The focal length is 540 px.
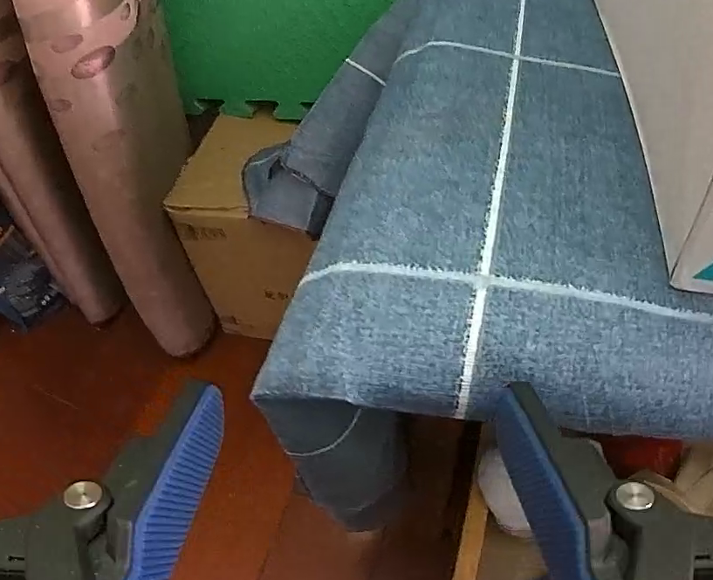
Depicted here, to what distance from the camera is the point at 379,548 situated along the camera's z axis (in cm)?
54.3

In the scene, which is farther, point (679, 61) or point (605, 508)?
point (679, 61)

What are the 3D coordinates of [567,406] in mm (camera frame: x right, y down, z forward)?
(50, 28, 119)

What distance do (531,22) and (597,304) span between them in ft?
0.556

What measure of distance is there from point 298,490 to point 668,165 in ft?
1.824

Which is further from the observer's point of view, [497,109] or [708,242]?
[497,109]

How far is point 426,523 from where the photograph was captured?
55.5 cm

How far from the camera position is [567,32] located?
0.730ft

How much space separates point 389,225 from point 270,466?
1.745 feet

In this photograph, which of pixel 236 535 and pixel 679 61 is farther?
pixel 236 535

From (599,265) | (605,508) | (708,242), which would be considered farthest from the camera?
(599,265)

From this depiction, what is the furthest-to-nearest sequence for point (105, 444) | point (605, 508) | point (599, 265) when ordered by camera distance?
point (105, 444), point (599, 265), point (605, 508)

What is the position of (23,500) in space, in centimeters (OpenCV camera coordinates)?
(-45.4, 30.0, 59.3)

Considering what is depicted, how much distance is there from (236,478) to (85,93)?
0.454m

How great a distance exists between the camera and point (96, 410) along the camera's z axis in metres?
0.675

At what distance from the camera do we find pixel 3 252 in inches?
25.71

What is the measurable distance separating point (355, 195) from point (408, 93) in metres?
0.057

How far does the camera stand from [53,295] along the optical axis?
763 mm

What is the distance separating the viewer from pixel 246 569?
1.765ft

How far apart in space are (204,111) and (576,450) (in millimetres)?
685

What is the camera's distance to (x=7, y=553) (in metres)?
0.065

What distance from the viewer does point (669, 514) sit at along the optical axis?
69mm

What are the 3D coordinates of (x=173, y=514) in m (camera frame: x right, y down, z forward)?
(-0.032, 0.040, 0.084)
